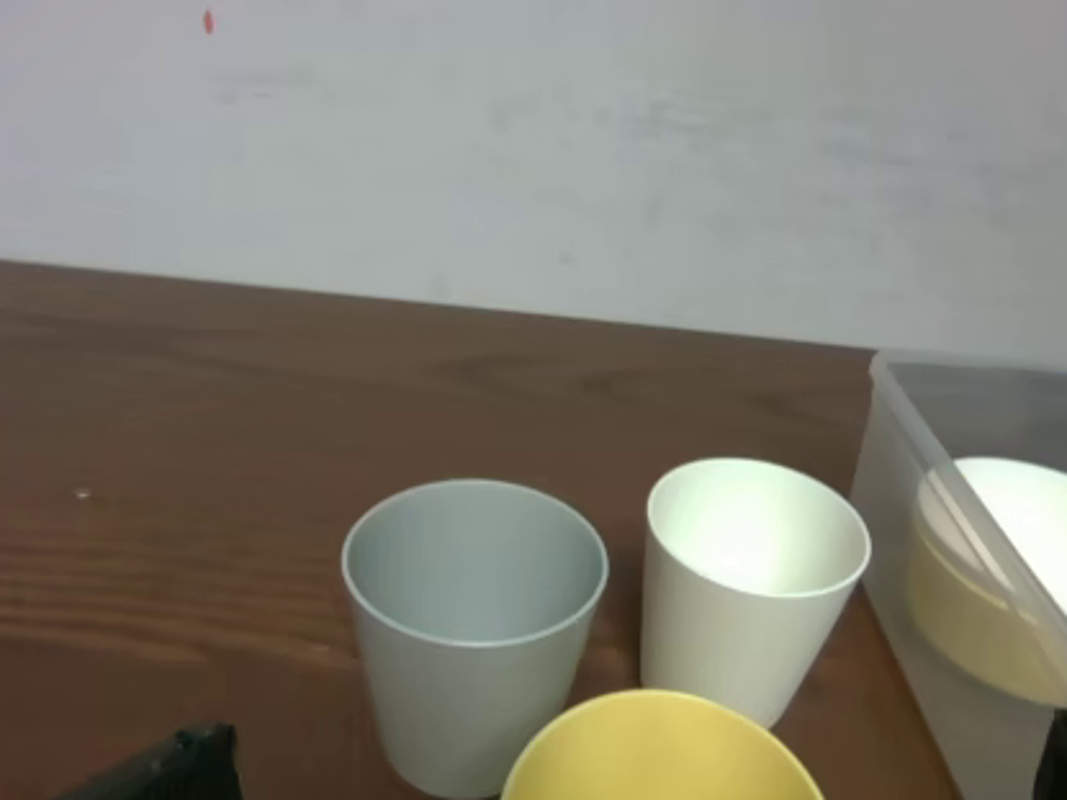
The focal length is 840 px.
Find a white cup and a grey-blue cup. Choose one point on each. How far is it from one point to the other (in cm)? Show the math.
White cup: at (757, 544), depth ≈ 32.2 cm
Grey-blue cup: at (471, 554), depth ≈ 28.8 cm
Gap in the image plane ≈ 10.4 cm
Depth gap = 32.2 − 28.8 = 3.4 cm
Straight-line distance = √(gap in the image plane² + depth gap²) = √(10.4² + 3.4²) = 10.9 cm
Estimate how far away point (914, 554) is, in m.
0.327
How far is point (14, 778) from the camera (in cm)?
25.9
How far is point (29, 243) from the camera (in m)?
0.559
